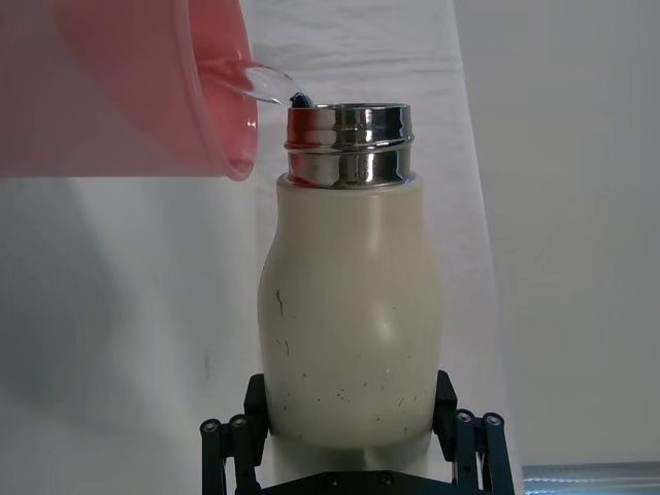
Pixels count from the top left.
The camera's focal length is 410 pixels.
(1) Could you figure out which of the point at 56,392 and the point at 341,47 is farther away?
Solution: The point at 341,47.
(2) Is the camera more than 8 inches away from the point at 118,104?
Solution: No.
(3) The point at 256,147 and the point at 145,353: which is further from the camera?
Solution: The point at 145,353.
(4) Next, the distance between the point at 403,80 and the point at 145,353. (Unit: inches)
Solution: 21.2 inches.
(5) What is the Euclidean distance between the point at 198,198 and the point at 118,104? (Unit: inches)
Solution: 8.8 inches.
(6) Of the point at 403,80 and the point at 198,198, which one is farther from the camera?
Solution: The point at 403,80.
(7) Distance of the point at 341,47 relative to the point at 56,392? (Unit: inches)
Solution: 23.8 inches.
